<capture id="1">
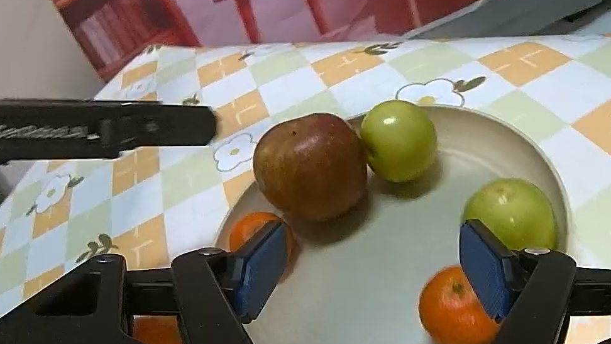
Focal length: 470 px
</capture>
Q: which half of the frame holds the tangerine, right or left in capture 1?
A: right
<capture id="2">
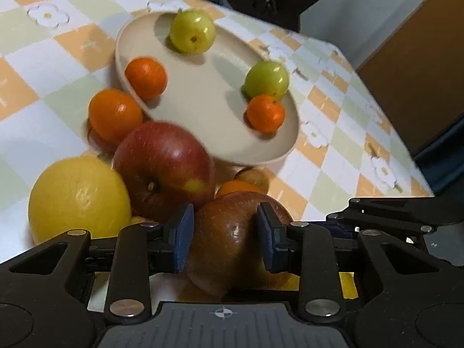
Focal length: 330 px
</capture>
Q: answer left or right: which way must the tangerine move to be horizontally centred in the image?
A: right
